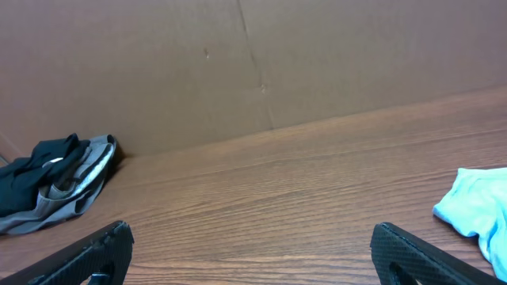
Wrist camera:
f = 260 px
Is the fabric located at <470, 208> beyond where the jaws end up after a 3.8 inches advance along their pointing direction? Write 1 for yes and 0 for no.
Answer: 1
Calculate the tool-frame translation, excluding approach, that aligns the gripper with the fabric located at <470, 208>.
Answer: right by 9.1 inches, down by 4.2 inches
